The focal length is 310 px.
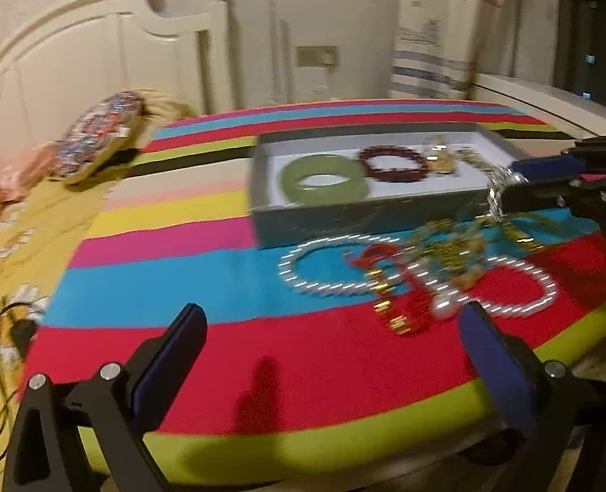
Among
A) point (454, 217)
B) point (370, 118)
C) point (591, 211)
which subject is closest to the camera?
point (591, 211)

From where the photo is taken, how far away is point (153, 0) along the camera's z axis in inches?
32.22

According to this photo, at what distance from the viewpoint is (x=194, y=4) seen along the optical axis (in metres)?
0.870

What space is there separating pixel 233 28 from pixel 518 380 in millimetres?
1309

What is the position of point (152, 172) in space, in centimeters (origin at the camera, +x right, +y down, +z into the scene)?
(-19.9, -9.1, 35.9)

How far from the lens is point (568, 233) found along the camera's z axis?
0.201 m

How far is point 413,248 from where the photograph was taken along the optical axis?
0.647 ft

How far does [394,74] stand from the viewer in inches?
36.75

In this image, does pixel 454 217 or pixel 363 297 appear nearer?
pixel 363 297

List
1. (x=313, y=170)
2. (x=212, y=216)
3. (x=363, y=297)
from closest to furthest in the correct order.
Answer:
(x=363, y=297), (x=212, y=216), (x=313, y=170)

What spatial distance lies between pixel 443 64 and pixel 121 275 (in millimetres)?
1055

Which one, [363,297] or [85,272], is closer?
[363,297]

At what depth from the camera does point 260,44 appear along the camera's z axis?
1.021 meters

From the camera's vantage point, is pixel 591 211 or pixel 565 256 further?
pixel 565 256

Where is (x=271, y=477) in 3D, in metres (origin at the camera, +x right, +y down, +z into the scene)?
(-0.017, 0.106, 0.110)

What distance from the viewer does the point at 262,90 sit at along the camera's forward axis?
3.739 feet

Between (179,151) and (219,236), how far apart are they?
24.3cm

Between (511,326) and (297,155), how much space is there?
28.4cm

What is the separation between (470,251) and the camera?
7.43 inches

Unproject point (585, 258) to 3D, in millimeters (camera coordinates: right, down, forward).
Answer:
(233, 17, 174)

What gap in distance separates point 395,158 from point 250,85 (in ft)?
3.342

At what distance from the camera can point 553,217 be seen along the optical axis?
22.2 centimetres

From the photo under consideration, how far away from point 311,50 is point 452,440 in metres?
1.297
